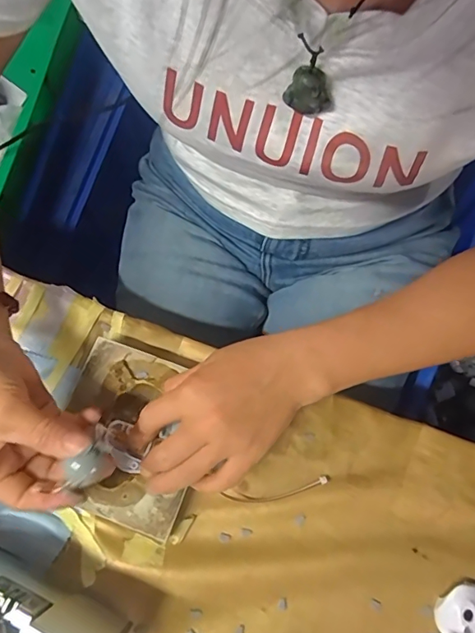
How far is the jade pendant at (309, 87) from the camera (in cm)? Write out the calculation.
Opposite edges: (307, 65), (307, 116)
Real span ≈ 2.8 cm
Span in pixels = 116 - 65 = 51 px
Focal length ≈ 480 px
Distance = focal length * real span / span in pixels = 480 * 2.8 / 51 = 26.4 cm
